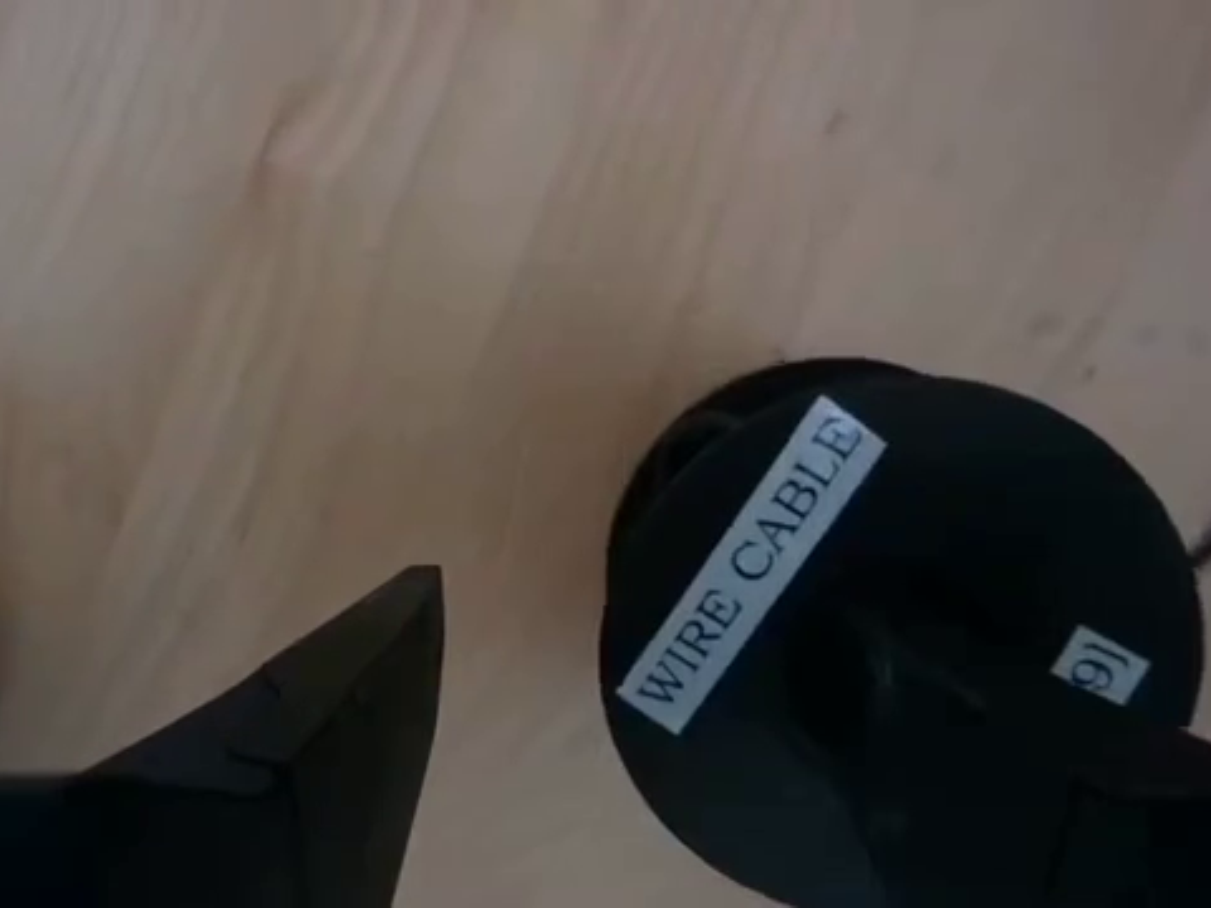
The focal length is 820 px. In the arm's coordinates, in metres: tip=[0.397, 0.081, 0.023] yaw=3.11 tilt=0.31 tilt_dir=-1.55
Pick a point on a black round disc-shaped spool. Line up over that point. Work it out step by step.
Black round disc-shaped spool: at (1005, 528)
Spot straight below the gripper: (623, 604)
Error right in the image ≈ 0.042 m
Error up in the image ≈ 0.012 m
Image right, in the arm's axes = (cos(yaw), sin(yaw)) = (cos(3.11), sin(3.11)) = (-1.000, 0.032)
Image up, in the arm's axes = (-sin(yaw), cos(yaw)) = (-0.032, -1.000)
Move = error right × image right + error up × image up = 0.042 × (-1.000, 0.032) + 0.012 × (-0.032, -1.000) = (-0.042, -0.011) m
Goal = tip + move = (0.397, 0.081) + (-0.042, -0.011) = (0.355, 0.070) m
Length of the move = √((-0.042)² + (-0.011)²) = 0.043 m
Already lined up (within 0.02 m)? 0.043 ≥ 0.02, so no
